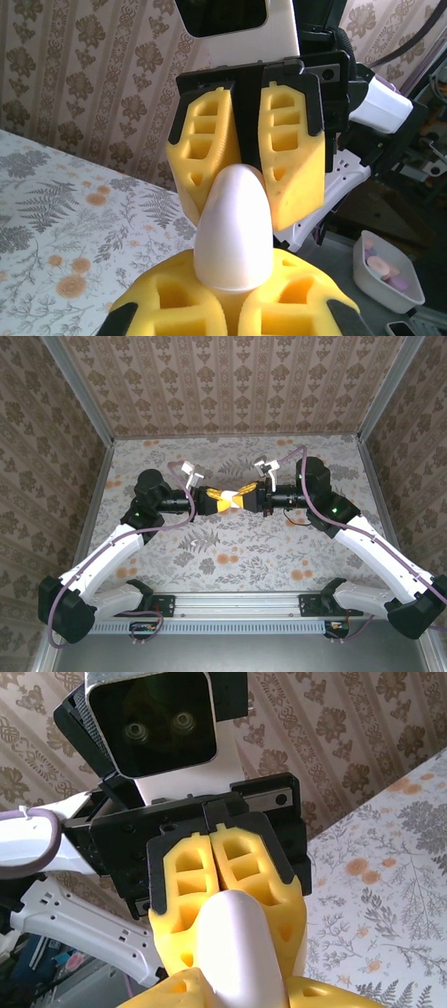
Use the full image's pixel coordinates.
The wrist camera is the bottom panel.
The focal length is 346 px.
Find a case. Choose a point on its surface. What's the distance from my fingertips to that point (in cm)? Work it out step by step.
Where the fingertips would meet: pixel (248, 991), depth ≈ 9.3 cm
Case: pixel (241, 958), depth ≈ 8.8 cm
Forward = object depth - fingertip depth = 8.8 - 9.3 = -0.5 cm
Right of the fingertips ≈ -0.2 cm
Down from the fingertips ≈ -1.0 cm
Straight-line distance = √(forward² + right² + down²) = √((-0.5)² + (-0.2)² + (-1.0)²) = 1.1 cm
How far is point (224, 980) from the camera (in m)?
0.085
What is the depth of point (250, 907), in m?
0.101
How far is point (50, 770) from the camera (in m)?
0.623
